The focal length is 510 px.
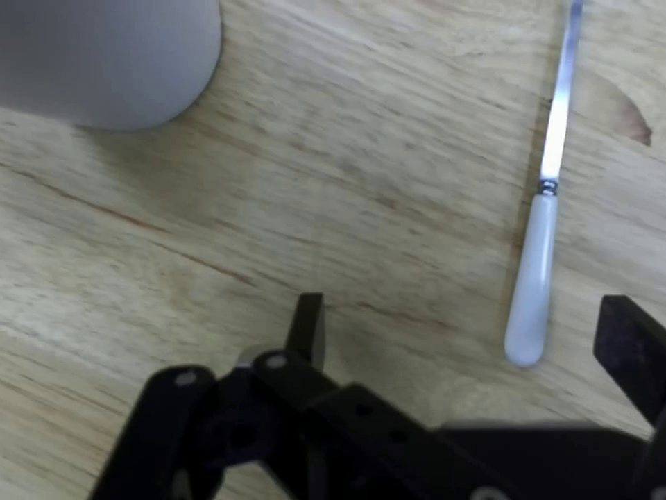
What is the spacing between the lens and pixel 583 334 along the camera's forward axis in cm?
17.9

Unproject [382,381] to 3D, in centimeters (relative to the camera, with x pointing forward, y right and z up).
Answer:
(18.4, 1.8, -4.8)

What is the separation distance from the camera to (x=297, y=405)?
0.099 m

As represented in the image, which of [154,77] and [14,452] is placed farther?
[14,452]

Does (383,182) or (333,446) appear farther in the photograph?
(383,182)

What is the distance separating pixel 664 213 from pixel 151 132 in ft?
0.604

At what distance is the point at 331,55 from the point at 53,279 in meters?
0.125

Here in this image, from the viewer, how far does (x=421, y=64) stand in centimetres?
17.6

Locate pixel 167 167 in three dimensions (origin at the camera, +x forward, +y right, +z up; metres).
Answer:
(0.183, -0.057, 0.029)

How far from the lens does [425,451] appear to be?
3.11 inches

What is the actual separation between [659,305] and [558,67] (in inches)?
3.66

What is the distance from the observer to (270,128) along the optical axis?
18.0 centimetres

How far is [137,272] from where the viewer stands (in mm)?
186

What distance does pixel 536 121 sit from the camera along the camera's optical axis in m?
0.175

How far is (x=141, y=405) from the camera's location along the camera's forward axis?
102mm

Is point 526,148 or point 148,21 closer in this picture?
point 148,21

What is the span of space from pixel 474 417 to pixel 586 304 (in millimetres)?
58
